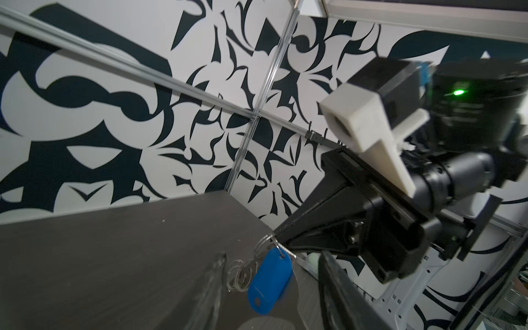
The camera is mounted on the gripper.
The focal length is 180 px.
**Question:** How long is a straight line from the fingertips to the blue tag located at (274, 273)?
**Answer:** 0.041 metres

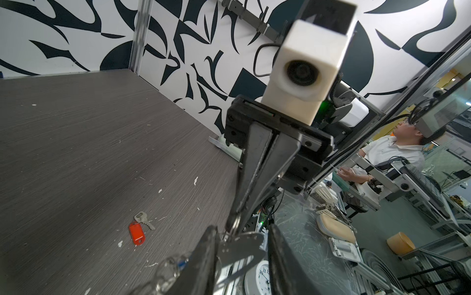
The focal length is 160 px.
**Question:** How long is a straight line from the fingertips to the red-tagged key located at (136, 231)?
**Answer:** 0.369 metres

